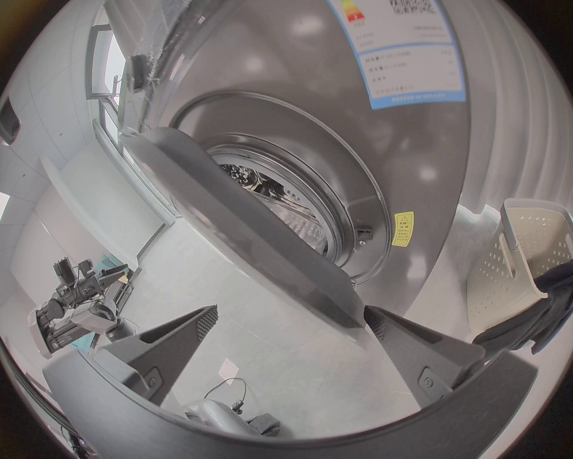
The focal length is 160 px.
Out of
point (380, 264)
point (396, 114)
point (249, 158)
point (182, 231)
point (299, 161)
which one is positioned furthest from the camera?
point (182, 231)

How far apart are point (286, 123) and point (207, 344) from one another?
100.5cm

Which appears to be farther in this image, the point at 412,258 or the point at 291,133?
the point at 412,258

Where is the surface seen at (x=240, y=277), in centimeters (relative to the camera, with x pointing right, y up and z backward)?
(-29.1, -30.2, -93.1)

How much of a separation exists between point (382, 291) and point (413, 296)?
0.208ft

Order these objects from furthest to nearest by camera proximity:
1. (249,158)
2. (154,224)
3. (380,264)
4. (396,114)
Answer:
(154,224) → (380,264) → (249,158) → (396,114)

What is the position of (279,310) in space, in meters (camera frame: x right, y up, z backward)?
(-0.036, -0.373, -0.672)

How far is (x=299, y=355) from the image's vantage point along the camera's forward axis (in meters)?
0.49

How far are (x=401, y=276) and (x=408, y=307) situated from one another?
150 millimetres

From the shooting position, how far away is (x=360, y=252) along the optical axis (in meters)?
0.22

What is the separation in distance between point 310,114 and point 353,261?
218mm

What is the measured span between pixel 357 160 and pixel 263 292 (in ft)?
2.59

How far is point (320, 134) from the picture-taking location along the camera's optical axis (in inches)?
4.59

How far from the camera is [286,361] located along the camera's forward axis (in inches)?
19.40

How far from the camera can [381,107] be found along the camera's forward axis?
0.08 meters

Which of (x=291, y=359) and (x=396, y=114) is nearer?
(x=396, y=114)

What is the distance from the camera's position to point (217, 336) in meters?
0.69

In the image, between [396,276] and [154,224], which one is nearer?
[396,276]

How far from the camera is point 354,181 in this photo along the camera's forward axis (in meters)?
0.14

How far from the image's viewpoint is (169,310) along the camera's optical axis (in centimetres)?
101.5

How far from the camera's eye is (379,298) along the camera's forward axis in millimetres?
297

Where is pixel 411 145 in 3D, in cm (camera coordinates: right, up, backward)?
(9.1, 6.1, -8.6)

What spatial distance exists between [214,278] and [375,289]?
1.08 metres
